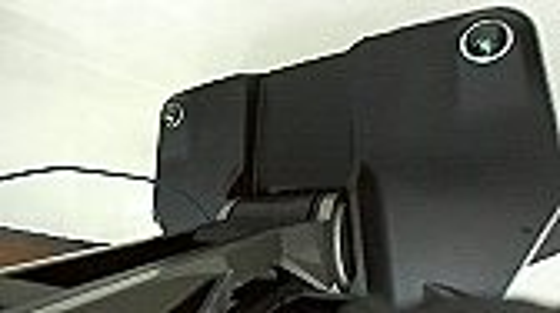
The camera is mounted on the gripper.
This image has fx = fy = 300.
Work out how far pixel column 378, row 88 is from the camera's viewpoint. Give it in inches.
16.8in.

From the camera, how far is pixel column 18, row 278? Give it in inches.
7.2in.

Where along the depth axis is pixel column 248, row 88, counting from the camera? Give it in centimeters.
55.6cm.

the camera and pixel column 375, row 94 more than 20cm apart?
Yes.

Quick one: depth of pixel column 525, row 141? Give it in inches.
13.7in.

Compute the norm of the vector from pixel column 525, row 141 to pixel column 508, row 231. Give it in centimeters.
10.6cm.

